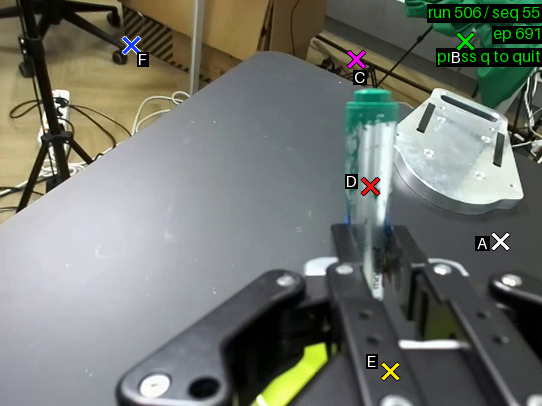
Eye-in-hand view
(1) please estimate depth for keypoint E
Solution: 0.076 m.
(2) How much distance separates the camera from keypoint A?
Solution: 0.475 m.
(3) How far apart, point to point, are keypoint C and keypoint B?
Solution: 0.581 m.
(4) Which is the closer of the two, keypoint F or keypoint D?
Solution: Keypoint D.
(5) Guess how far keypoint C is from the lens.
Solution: 2.289 m.
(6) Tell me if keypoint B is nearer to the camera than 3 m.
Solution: Yes.
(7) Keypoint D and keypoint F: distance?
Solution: 1.888 m.
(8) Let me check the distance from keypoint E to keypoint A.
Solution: 0.471 m.
